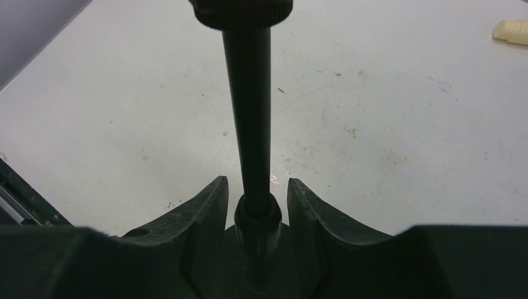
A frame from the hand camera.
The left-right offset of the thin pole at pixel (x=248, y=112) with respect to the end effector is 0.002 meters to the left.
